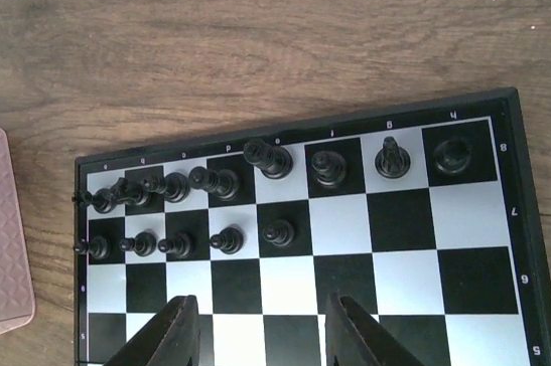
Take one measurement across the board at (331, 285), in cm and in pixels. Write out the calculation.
Real span ≈ 28.0 cm
Edge pixels: (76, 327), (544, 251)
Span in the image = √((544 − 76)² + (327 − 251)²) = 474 px
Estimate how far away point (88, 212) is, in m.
0.277
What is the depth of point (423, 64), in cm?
22.6
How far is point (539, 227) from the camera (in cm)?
18.4
